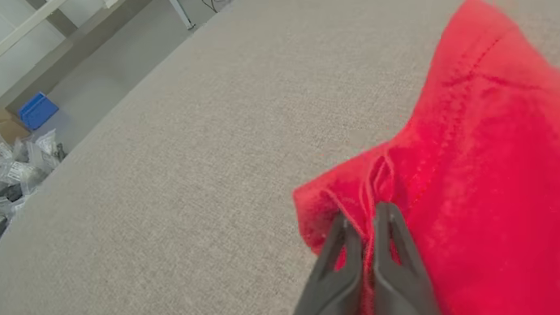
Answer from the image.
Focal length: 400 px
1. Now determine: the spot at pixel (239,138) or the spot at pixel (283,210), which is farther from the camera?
the spot at pixel (239,138)
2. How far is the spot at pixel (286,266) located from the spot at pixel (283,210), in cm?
about 3.7 cm
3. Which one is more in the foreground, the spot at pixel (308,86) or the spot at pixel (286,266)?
the spot at pixel (286,266)
